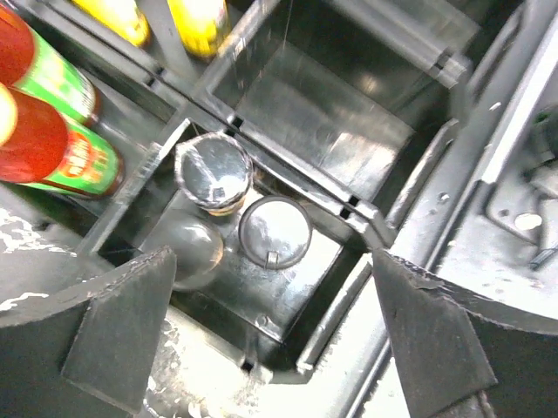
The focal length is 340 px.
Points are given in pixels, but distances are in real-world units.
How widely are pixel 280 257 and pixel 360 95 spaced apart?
191mm

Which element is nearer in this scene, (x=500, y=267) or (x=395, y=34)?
(x=395, y=34)

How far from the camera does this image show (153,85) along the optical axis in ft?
0.718

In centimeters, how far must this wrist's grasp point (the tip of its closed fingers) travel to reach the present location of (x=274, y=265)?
3.4

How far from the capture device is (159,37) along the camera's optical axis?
0.300 m

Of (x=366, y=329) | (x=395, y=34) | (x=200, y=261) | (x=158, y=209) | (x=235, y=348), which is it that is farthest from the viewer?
(x=366, y=329)

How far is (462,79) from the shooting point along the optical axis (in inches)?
9.21

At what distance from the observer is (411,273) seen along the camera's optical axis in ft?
0.364

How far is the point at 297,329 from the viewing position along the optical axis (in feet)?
0.900

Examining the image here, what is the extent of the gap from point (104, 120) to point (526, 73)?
1.315 feet

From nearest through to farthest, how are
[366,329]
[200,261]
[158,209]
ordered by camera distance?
[200,261], [158,209], [366,329]

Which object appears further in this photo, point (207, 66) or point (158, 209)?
point (207, 66)

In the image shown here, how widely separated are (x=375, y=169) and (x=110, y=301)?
25.5 cm

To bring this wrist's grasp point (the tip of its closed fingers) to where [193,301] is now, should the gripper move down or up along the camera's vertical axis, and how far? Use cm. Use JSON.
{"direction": "down", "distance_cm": 4.4}

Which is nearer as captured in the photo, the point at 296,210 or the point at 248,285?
the point at 296,210

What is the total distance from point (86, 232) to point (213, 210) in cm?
10.1

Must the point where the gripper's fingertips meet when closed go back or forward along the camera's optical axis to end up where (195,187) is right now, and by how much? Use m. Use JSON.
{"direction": "forward", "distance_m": 0.031}

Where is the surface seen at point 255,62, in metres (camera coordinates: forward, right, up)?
(0.261, -0.019, 0.116)

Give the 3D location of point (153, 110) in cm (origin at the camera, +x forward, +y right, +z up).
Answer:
(27.4, -10.3, 8.3)

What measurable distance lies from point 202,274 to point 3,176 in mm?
123

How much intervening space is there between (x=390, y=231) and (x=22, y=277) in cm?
29.7

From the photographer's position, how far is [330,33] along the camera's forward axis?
25.6 cm

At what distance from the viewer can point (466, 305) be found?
0.085 meters

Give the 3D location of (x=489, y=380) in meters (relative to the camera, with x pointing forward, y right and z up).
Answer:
(0.070, 0.043, -0.035)

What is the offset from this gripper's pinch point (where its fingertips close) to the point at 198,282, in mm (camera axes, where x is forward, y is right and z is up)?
(40, -44, -20)

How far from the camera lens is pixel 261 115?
0.295m

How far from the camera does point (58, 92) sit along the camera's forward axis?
235 millimetres
